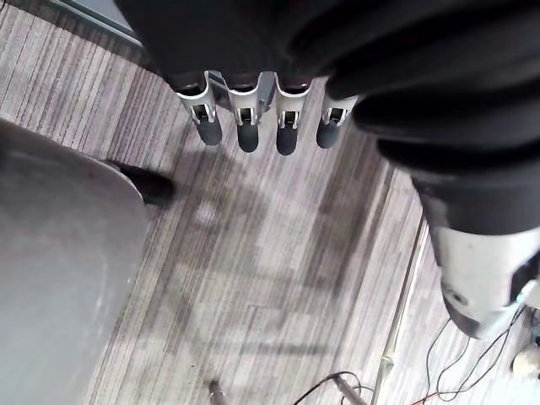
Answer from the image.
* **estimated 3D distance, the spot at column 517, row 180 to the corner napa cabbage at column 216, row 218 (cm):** corner napa cabbage not visible
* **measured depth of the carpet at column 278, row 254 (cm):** 71.8
